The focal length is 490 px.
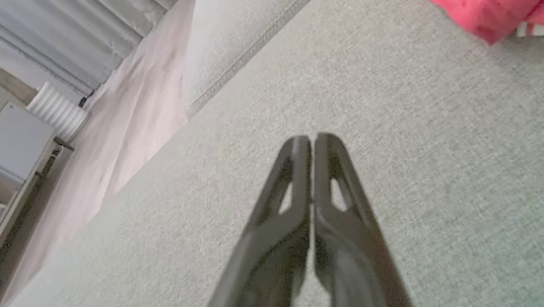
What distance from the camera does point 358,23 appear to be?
30.6cm

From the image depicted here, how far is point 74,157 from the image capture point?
303.9cm

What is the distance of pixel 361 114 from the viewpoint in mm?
247

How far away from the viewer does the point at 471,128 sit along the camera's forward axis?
0.19 metres

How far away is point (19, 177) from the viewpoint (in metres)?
2.75

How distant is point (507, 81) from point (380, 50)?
0.290 ft

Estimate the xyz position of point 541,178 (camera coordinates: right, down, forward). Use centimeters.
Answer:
(9.1, 0.8, 15.8)

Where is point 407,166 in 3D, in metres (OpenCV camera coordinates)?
(0.058, 0.005, 0.204)

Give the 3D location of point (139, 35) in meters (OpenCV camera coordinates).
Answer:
(-1.061, -0.954, 3.923)

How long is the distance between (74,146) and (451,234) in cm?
334.9

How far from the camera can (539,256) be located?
0.15 meters

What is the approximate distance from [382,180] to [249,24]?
0.47 metres

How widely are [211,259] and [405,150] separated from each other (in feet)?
0.43

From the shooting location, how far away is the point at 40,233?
2.53 m

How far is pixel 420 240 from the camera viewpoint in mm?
182

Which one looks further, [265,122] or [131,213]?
[131,213]

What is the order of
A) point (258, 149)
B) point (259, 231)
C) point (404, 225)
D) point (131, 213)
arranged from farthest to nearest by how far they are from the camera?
point (131, 213)
point (258, 149)
point (404, 225)
point (259, 231)

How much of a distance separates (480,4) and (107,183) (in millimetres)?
2102

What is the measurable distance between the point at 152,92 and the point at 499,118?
243.7 centimetres

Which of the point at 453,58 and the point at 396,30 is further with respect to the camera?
the point at 396,30

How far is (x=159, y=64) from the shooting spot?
9.263 ft

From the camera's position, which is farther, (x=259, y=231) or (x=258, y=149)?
(x=258, y=149)

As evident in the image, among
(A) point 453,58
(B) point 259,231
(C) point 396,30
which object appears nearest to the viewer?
(B) point 259,231
